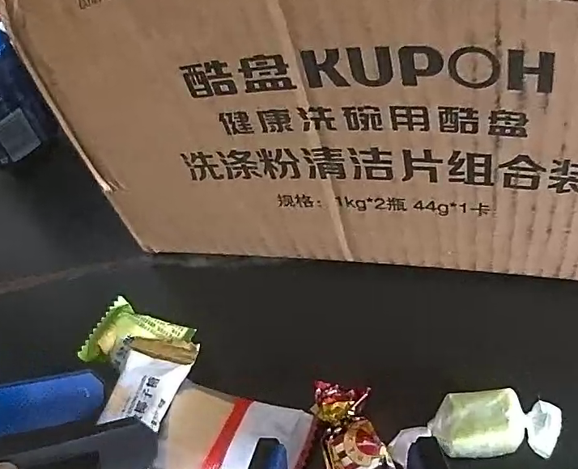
The point at (148, 369) appears at a camera distance of 0.166 meters.
Seen from the camera, the point at (299, 308) lies at a depth of 0.188 meters.
Judging by eye, the point at (270, 406) is 0.154 meters from the camera.
A string stretched from the point at (148, 369) to the point at (132, 180) would measure 0.074 meters.
The distance separating the point at (299, 308) and the point at (270, 406) is roughly 0.045 meters.
Relative to the camera, the point at (334, 268) is deeper than the point at (517, 27) by 0.096 meters.
Looking through the camera, the point at (132, 180) is about 0.192 meters away.
Looking through the camera, the point at (269, 24) is about 0.123 meters away.
